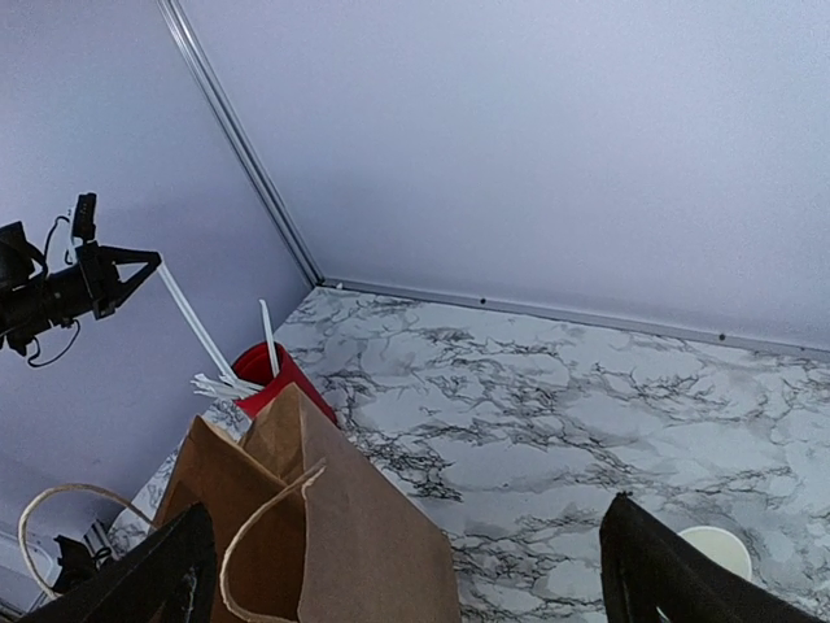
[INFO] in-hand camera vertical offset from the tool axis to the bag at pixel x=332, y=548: Down by 12.5 centimeters
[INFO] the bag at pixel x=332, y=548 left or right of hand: Left
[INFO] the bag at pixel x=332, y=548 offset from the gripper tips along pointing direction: 7.7 centimeters
